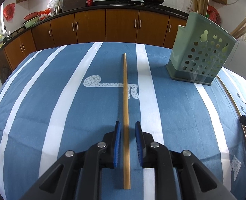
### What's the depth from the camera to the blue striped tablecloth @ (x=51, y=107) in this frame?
14.3 cm.

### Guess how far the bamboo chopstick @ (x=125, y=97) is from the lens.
15.9 cm.

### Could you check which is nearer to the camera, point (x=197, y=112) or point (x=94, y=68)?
Point (x=197, y=112).

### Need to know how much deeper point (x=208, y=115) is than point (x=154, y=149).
7.3 cm.

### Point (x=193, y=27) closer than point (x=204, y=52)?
Yes.

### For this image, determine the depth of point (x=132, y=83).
18.3 cm.

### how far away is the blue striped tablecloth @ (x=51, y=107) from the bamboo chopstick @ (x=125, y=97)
12.4 cm.

